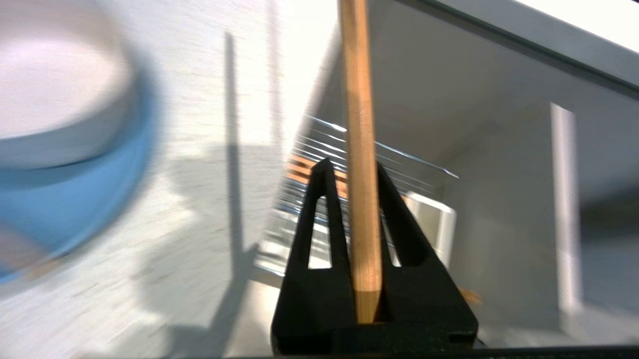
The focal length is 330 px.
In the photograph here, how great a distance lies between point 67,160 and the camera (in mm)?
203

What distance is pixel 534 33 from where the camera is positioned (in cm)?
41.4

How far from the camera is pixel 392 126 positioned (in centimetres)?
70.0

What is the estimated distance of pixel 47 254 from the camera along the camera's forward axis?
188mm

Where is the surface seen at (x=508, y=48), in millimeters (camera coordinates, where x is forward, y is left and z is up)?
(466, -275, 198)

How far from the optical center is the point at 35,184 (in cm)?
19.8

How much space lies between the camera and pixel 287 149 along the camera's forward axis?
25.3cm

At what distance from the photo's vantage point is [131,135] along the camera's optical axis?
0.22 metres

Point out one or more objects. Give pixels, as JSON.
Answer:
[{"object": "light-blue plate", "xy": [85, 200]}, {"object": "single chopstick", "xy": [358, 124]}, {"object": "cream-white bowl", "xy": [55, 100]}]

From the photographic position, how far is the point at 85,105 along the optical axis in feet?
0.73
